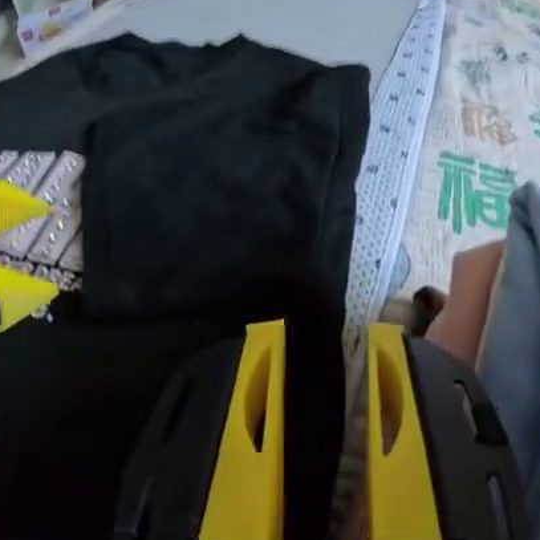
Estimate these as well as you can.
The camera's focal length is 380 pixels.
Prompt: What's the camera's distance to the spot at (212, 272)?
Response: 0.269m

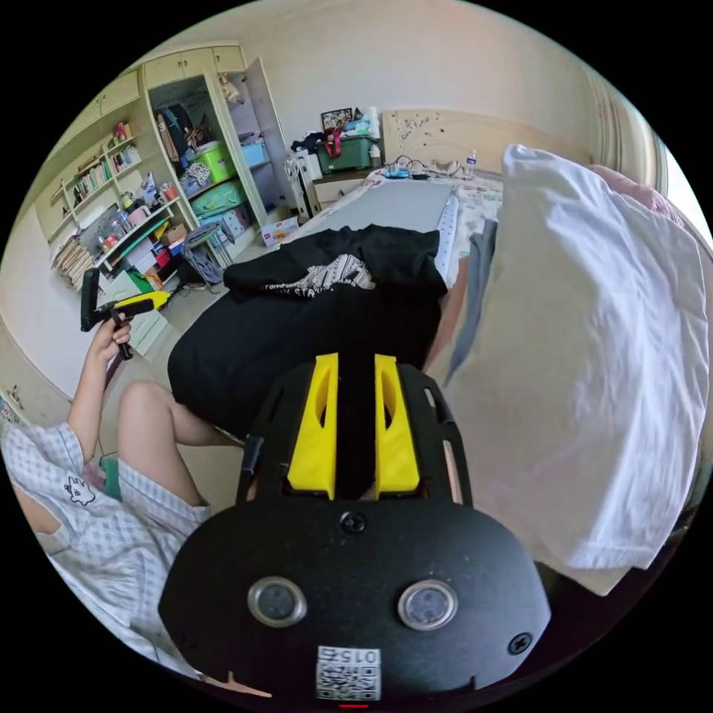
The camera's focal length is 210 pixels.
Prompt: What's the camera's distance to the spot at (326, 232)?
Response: 0.647m

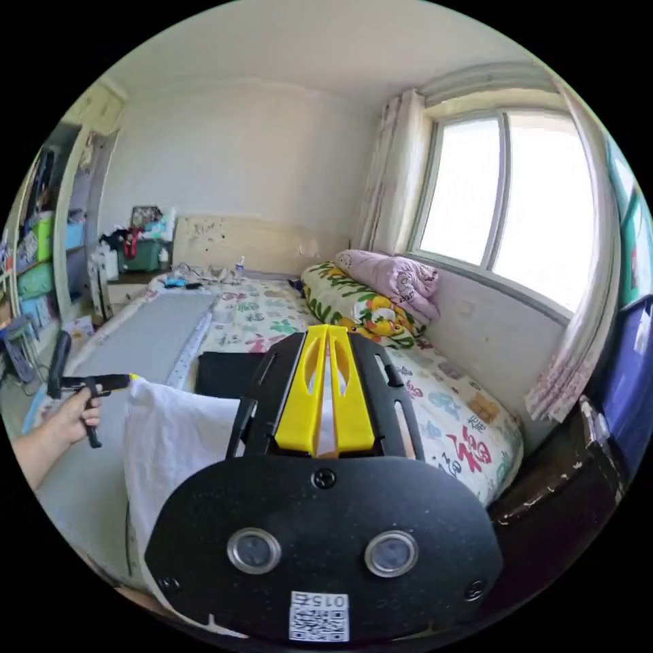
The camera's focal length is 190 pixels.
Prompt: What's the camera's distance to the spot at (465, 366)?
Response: 1.054m

